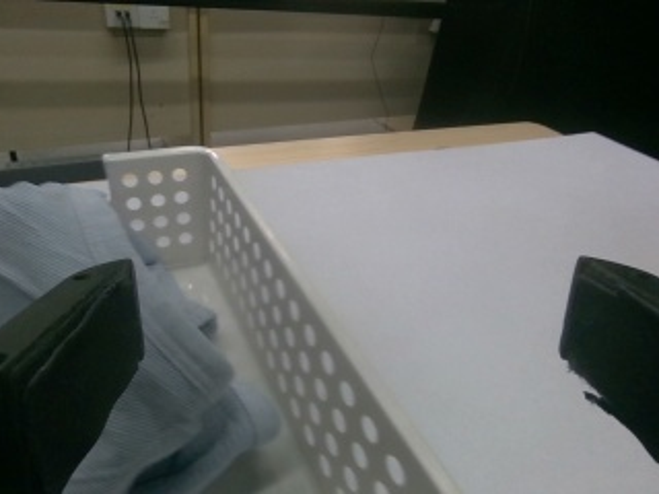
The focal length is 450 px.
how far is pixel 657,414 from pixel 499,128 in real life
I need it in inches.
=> 28.0
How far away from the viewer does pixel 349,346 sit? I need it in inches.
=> 6.3
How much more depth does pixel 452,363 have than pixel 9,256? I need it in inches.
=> 5.7
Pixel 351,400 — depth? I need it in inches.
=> 6.2
